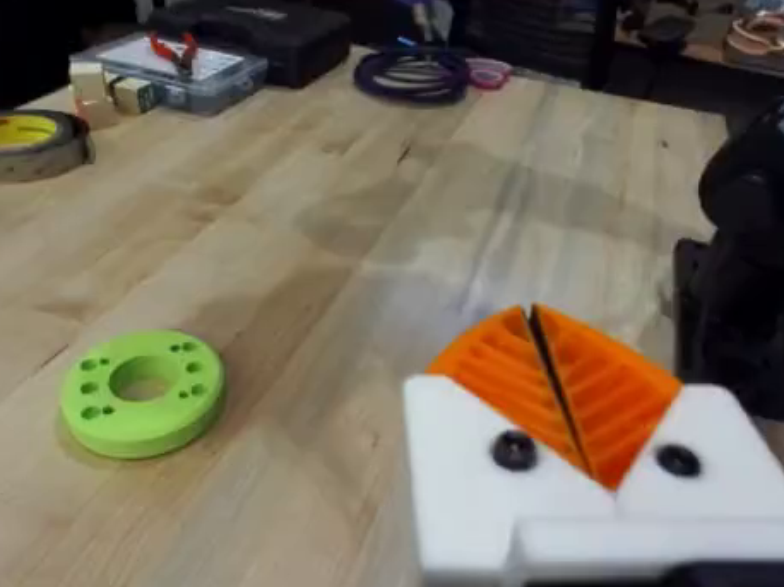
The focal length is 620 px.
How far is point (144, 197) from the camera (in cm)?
55.7
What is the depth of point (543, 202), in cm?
60.8
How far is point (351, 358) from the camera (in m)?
0.412
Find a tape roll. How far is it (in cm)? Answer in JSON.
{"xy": [12, 146], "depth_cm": 58.1}
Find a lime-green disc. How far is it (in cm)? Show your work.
Location: (141, 396)
Edges: (62, 394), (221, 394)
Span in the image = 221 - 62 = 159 px
Physical span ~ 8.6 cm
Depth = focal length * physical span / span in the image = 620 * 8.6 / 159 = 33.5 cm
